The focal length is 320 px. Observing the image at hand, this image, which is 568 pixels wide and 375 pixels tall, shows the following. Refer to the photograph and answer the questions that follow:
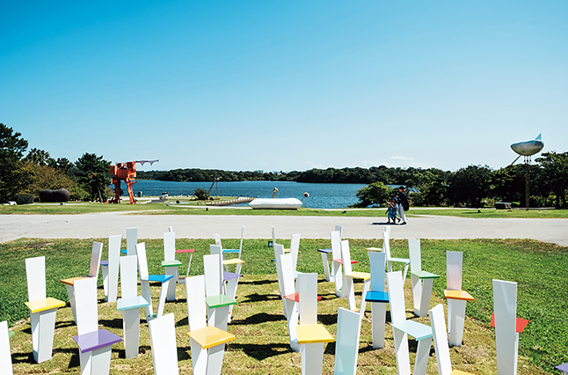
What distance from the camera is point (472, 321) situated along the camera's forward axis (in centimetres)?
536

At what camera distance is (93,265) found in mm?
5207

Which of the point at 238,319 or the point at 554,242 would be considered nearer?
the point at 238,319

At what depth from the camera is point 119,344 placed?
4.55m

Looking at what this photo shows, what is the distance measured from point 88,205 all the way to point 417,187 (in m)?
52.5

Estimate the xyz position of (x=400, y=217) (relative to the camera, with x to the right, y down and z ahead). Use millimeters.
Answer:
(6955, 1811, 18812)

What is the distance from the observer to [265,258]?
984cm

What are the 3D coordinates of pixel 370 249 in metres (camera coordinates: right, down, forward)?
(2.10, 1.50, 7.62)

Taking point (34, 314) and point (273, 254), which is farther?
point (273, 254)

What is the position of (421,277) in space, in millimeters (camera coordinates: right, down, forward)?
(2188, 1433, 5012)

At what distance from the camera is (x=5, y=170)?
3788 cm

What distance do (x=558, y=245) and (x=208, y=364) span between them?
14154mm

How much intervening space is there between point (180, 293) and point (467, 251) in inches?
371

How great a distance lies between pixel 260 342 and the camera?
454 cm

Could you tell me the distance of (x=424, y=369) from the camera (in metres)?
3.11

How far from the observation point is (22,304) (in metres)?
6.09

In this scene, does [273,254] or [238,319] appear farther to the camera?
[273,254]

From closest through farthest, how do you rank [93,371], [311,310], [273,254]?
[93,371] < [311,310] < [273,254]

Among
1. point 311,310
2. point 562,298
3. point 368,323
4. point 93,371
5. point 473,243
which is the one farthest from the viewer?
point 473,243

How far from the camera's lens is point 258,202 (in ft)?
91.2

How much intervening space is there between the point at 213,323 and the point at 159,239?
32.2 ft

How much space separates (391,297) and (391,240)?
32.1ft

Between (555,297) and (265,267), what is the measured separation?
646 centimetres
